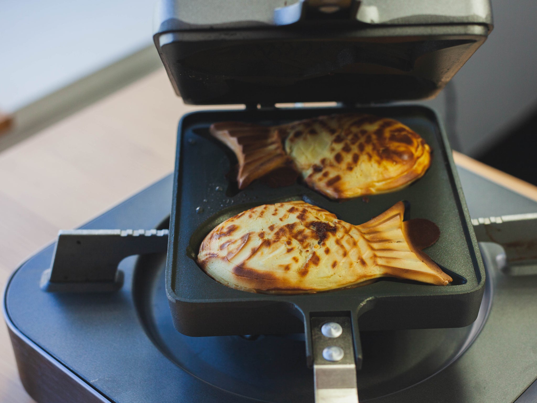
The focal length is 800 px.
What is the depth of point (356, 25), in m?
0.377
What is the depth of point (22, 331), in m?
0.454
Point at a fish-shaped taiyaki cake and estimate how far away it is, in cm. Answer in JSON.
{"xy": [313, 250], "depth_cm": 41.0}
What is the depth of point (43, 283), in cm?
48.1
